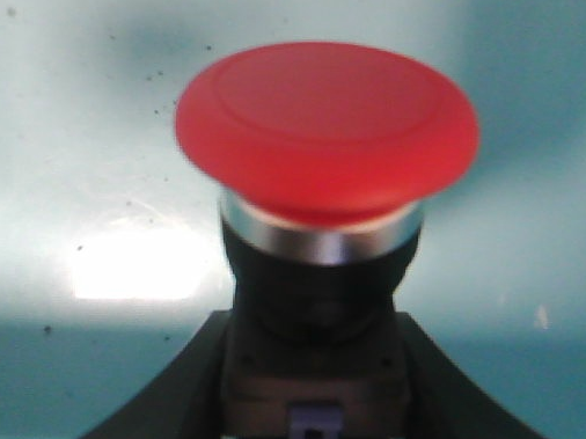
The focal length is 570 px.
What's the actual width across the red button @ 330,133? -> About 4.1 cm.
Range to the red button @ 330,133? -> About 7.2 cm.
